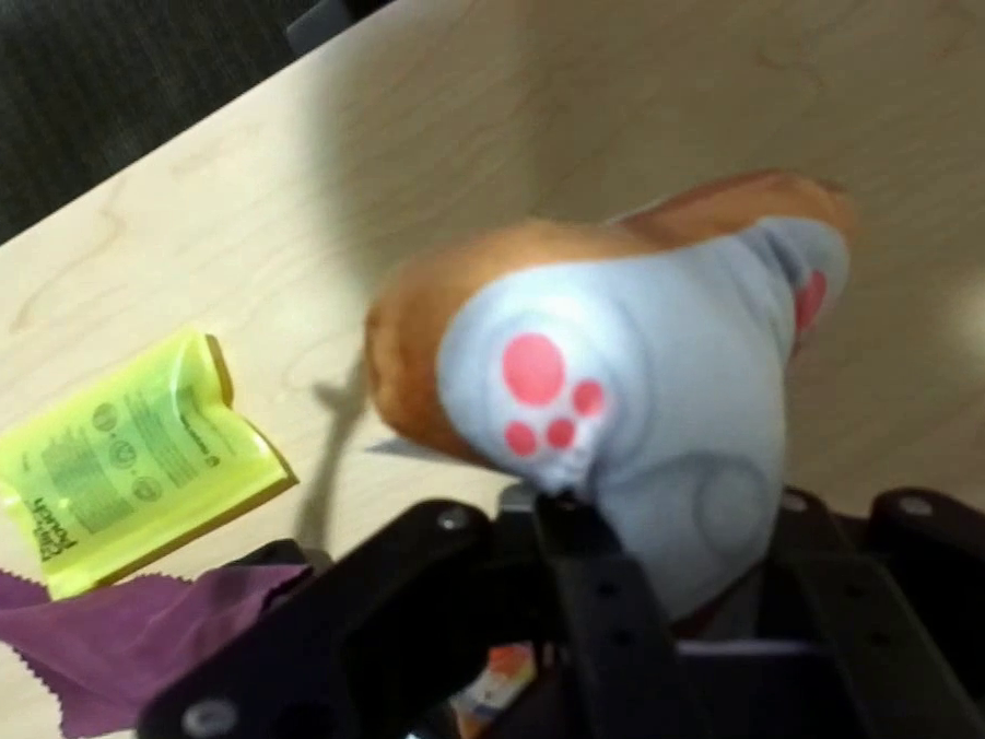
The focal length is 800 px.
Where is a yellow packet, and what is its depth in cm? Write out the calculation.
Location: (142, 460)
Opposite edges: (88, 386), (180, 546)
Apparent size = sqrt((180 - 88)^2 + (546 - 386)^2) = 185 px
Physical size ≈ 6.3 cm
Depth = focal length * physical size / apparent size = 800 * 6.3 / 185 = 27.2 cm
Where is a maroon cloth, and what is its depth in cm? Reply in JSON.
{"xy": [119, 656], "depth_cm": 23.5}
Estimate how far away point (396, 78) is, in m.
0.263
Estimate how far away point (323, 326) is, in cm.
27.3
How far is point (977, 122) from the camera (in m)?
0.241
